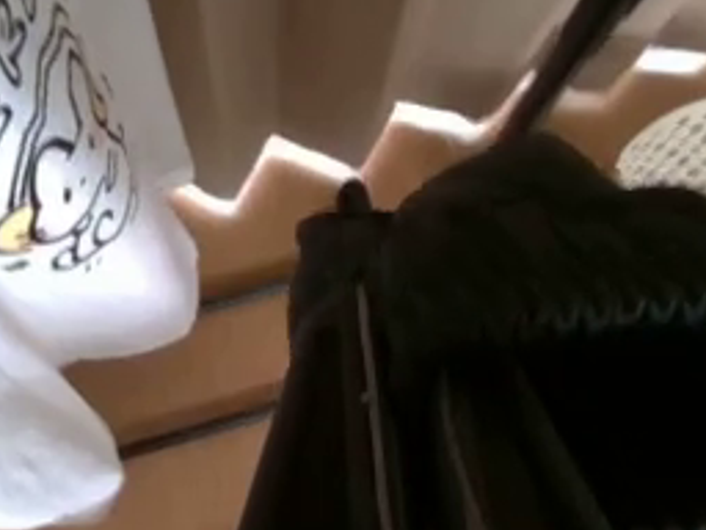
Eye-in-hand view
Query: Camera-to-spot at pixel x=373, y=67 range?
a) 2067 mm b) 1061 mm
Result: b
Query: Work out how far the spot at pixel x=453, y=114 is from the camera's viewpoint.
a) 2383 mm b) 1310 mm
Result: b
Query: What's the camera depth reading for the spot at pixel x=144, y=462?
a) 350 mm b) 644 mm c) 1183 mm d) 2176 mm
Result: c
Query: Report the depth value at the spot at pixel x=277, y=34.
a) 4245 mm b) 2068 mm c) 1007 mm d) 8716 mm
Result: c
